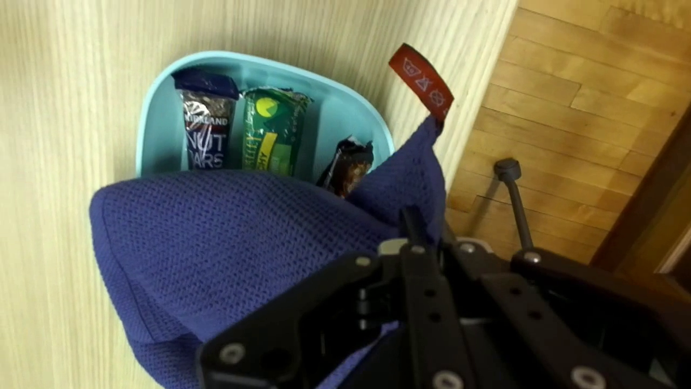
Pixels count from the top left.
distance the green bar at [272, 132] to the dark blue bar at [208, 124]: 4.4 cm
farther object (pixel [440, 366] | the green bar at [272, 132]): The green bar at [272, 132]
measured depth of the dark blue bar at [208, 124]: 27.2 cm
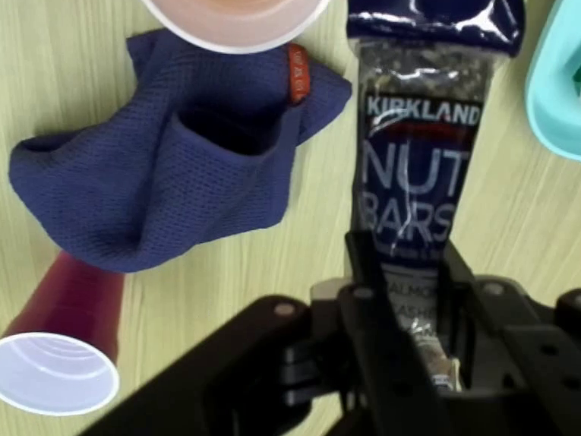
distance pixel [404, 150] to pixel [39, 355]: 38.2 cm
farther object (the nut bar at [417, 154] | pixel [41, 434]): Pixel [41, 434]
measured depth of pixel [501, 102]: 40.8 cm
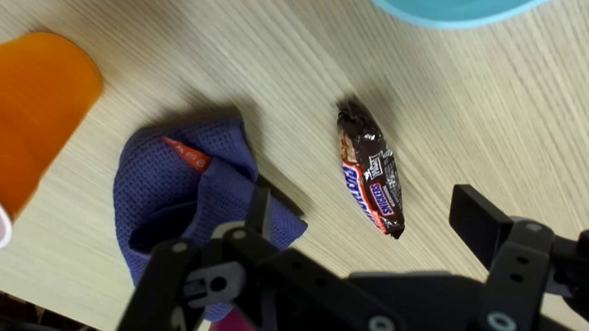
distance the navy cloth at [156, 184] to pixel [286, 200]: 11.4 cm
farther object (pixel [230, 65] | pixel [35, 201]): Pixel [35, 201]
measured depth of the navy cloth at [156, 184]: 25.8 cm
